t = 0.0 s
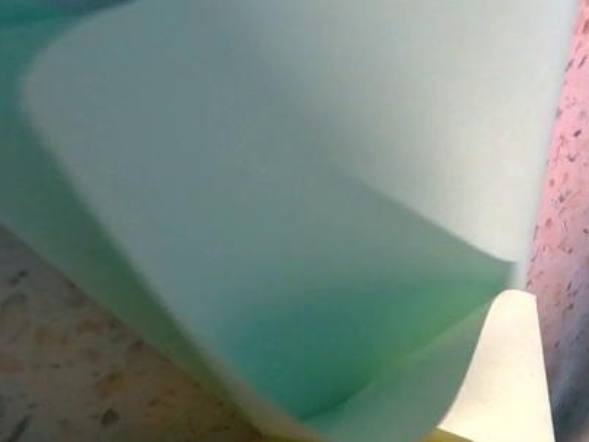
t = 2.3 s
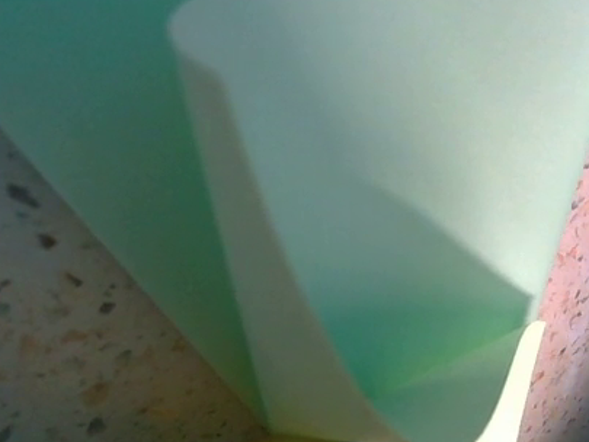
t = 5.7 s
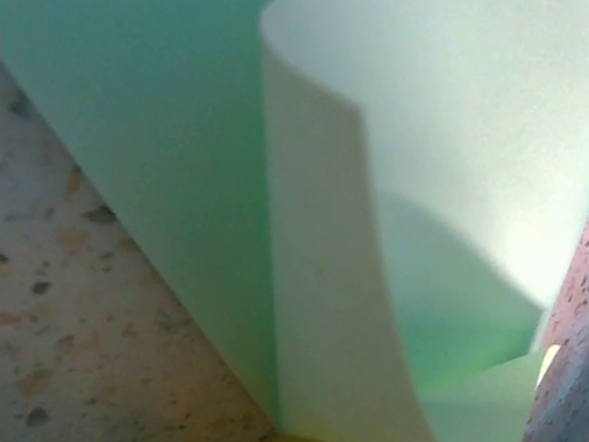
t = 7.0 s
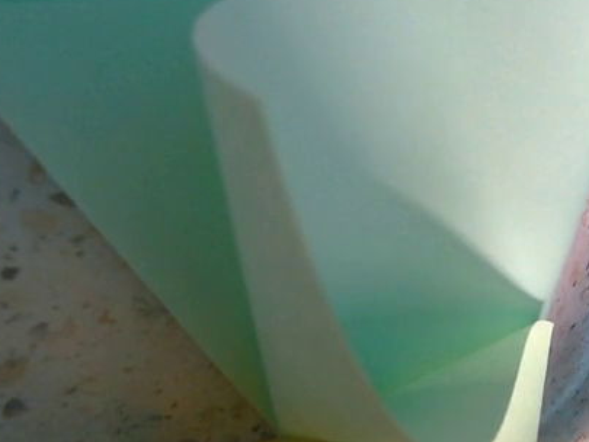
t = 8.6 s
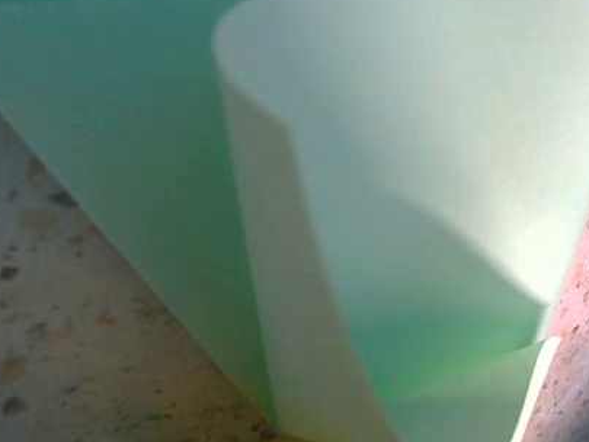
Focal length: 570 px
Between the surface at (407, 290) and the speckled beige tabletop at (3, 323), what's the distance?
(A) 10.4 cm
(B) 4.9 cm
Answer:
(B)
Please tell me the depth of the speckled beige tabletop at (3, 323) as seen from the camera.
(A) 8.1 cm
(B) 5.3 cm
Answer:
(B)
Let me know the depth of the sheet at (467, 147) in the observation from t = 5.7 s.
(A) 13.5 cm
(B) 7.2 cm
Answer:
(B)
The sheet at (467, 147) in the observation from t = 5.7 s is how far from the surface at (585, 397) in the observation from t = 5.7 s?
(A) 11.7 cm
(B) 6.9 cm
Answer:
(A)
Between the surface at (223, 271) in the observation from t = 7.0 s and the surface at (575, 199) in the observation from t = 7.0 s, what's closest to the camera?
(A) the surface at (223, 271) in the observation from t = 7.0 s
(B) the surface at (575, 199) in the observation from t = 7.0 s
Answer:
(A)
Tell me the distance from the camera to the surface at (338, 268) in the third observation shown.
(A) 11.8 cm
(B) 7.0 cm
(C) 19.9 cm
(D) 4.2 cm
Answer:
(B)
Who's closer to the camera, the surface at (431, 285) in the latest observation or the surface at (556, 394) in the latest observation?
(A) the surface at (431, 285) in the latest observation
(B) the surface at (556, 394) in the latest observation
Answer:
(A)
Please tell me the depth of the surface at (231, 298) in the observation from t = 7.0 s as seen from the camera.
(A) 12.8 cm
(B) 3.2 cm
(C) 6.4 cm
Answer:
(C)
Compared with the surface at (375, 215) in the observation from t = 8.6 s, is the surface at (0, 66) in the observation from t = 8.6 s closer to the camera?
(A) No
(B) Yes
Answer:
(B)
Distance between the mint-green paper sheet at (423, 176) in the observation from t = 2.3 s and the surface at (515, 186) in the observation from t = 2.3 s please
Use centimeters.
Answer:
1.9 cm
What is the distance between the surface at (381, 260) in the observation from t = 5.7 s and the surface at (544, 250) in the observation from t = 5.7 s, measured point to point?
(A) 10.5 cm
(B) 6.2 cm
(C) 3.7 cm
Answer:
(C)
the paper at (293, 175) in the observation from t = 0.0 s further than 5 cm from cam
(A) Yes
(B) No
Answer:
(A)
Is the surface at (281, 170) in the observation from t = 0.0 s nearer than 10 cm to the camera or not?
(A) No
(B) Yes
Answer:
(B)
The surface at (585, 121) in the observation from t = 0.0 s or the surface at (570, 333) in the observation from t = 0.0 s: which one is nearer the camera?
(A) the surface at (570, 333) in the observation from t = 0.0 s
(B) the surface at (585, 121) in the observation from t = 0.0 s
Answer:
(B)
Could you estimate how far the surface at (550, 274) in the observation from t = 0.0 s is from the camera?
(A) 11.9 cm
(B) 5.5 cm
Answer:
(A)
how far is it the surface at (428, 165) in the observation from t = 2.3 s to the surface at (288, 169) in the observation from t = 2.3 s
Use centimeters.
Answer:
2.0 cm
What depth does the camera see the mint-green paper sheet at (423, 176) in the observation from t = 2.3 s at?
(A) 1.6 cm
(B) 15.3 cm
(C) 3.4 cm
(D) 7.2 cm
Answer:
(D)
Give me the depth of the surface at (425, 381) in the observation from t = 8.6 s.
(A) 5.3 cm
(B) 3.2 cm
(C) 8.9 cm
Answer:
(C)
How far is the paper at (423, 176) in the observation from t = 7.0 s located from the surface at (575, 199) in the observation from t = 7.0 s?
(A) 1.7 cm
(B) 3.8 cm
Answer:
(B)
